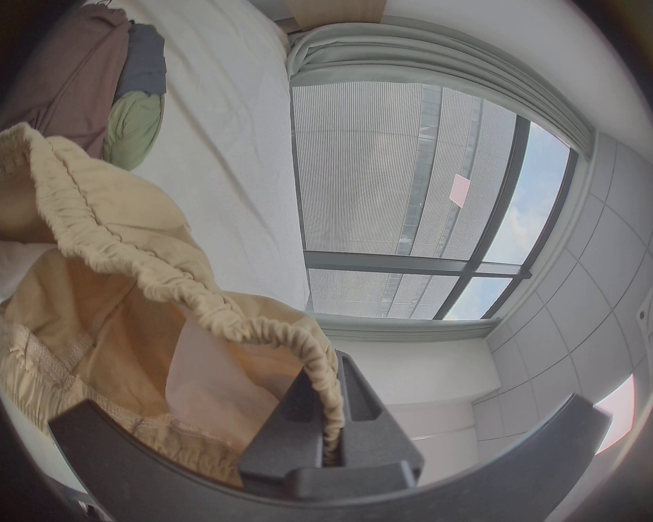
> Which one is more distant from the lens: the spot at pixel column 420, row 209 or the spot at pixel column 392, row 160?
the spot at pixel column 420, row 209
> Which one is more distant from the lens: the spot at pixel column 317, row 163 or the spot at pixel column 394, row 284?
the spot at pixel column 394, row 284
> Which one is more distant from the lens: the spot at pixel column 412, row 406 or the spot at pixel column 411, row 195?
the spot at pixel column 412, row 406
